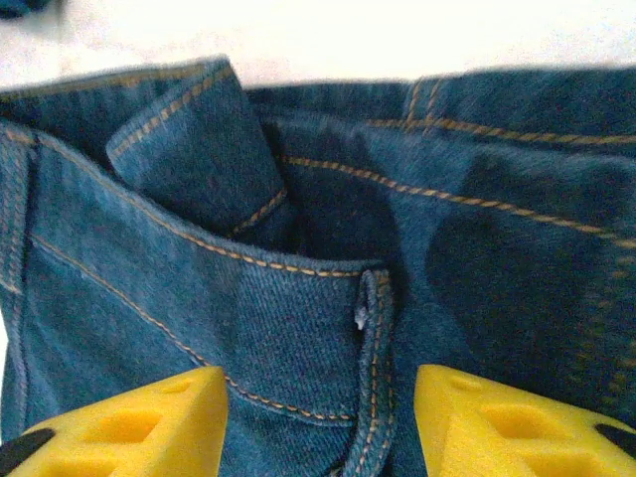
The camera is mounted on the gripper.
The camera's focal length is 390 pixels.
Estimate the distance from the camera to the spot at <84, 54>. Give it in m. No need to be exact. 0.20 m
Distance of the spot at <408, 358> relative to the spot at <209, 92>? Give it in m. No need to be exact. 0.09 m
Estimate the camera's range to the spot at <550, 205>. Give it in m. No need to be exact. 0.08 m
Say whether the spot at <284, 188> sits closer to the lens than the spot at <370, 281> does. nope
Work out how far the spot at <209, 92> is from the camera's viewpoint. Give it in m. No need to be exact. 0.10 m
